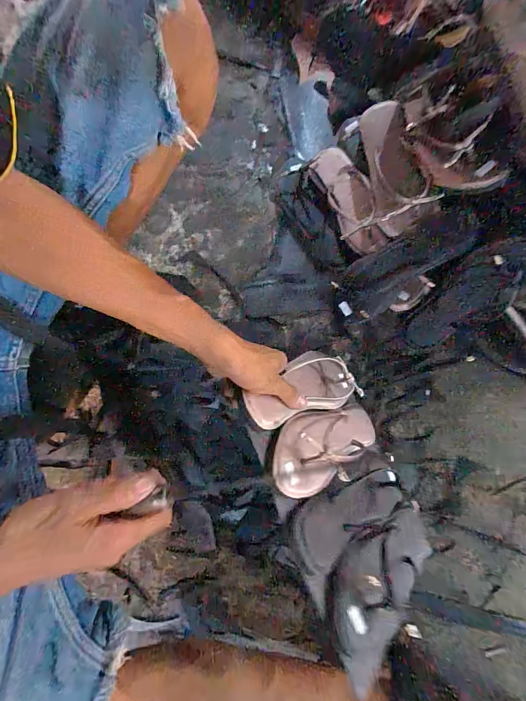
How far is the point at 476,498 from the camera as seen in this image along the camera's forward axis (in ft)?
1.772

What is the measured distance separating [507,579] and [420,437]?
0.246 metres

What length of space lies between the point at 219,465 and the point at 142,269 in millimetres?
365

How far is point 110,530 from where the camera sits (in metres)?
0.277

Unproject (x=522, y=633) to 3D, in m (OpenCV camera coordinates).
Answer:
(0.393, 0.430, 0.495)

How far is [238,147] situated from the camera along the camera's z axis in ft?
2.223

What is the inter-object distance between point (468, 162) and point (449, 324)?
9.35 inches

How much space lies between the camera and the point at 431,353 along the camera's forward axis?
1.843 ft

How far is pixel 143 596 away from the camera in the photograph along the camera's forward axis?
0.495 meters

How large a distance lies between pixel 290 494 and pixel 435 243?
426 millimetres

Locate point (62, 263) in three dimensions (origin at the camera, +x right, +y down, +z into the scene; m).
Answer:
(-0.184, -0.079, 0.299)

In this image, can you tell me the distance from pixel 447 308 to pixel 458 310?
0.054 feet

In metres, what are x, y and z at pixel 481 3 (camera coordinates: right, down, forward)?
(0.480, -0.762, 0.716)

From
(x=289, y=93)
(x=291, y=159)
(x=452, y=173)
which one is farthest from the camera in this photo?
(x=289, y=93)

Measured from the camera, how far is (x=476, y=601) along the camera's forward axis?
0.503 m

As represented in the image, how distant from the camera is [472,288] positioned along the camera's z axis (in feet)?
1.642

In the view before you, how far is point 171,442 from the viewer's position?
56.3 centimetres

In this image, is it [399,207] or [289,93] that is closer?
[399,207]

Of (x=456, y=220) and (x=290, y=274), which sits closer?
(x=456, y=220)

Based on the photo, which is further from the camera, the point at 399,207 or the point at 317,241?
the point at 317,241

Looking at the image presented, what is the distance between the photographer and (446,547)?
0.522 m

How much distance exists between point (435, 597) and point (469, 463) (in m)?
0.213

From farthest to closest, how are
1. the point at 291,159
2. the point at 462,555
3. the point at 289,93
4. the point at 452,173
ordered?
the point at 289,93
the point at 291,159
the point at 462,555
the point at 452,173
